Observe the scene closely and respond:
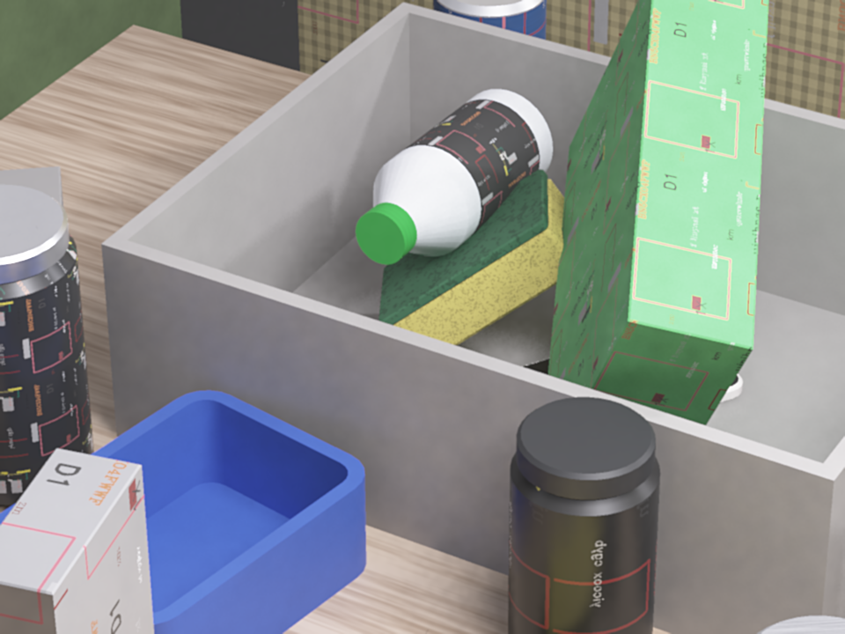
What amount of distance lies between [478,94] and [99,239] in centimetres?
24.6

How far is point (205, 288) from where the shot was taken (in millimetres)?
1449

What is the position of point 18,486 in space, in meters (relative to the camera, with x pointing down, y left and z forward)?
(0.086, 0.204, 1.475)

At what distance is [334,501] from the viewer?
4.594 feet

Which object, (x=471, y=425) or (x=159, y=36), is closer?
(x=471, y=425)

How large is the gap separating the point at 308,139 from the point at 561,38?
0.45m

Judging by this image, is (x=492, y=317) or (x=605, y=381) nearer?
(x=605, y=381)

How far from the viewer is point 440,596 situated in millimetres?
1427

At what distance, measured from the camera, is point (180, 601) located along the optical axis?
133.8 centimetres

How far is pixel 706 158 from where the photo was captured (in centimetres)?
139.5

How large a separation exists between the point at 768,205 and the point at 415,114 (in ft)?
0.74

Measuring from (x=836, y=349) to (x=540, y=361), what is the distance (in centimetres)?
16.5

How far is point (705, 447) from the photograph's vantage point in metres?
1.33

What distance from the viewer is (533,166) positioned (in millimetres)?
1601

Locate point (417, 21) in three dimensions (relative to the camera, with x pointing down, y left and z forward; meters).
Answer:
(-0.170, 0.003, 1.677)

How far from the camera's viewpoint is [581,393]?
136.1cm

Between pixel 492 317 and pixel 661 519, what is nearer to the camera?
pixel 661 519
